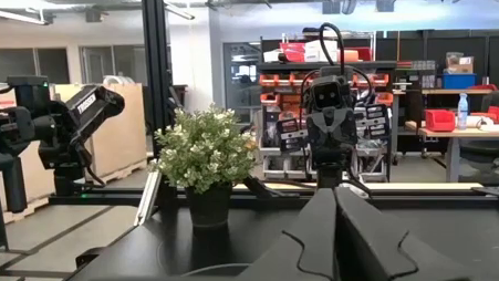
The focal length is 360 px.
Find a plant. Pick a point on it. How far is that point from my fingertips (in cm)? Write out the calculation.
Where the fingertips would meet: at (331, 201), depth ≈ 10.9 cm
Plant: at (205, 159), depth ≈ 56.8 cm
Forward = object depth - fingertip depth = 56.8 - 10.9 = 45.9 cm
Right of the fingertips ≈ -15.5 cm
Down from the fingertips ≈ 1.2 cm
Distance = √(forward² + right² + down²) = √(45.9² + (-15.5)² + 1.2²) = 48.5 cm
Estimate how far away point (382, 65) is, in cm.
214.0
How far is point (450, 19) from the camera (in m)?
4.477
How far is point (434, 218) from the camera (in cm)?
65.8
